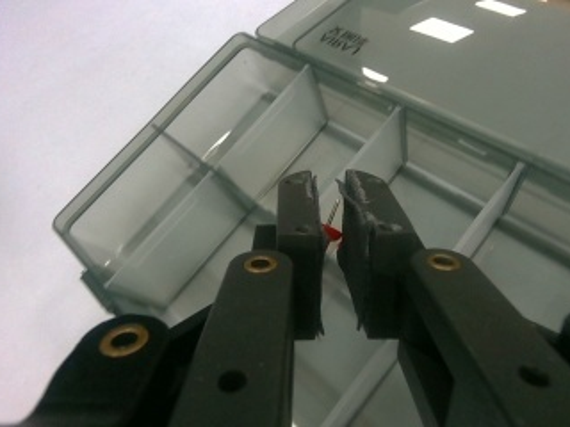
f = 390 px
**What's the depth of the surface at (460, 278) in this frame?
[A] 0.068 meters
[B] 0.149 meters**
[A]

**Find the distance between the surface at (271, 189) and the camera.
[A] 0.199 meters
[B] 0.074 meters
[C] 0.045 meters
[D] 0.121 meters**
[A]

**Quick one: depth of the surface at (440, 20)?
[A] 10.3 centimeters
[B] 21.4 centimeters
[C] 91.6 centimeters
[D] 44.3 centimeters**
[B]

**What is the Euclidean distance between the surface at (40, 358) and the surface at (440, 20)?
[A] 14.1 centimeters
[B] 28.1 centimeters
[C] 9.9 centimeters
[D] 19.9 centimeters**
[B]

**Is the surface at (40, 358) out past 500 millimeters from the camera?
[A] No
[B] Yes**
[A]

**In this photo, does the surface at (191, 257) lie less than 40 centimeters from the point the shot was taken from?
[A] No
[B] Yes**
[B]

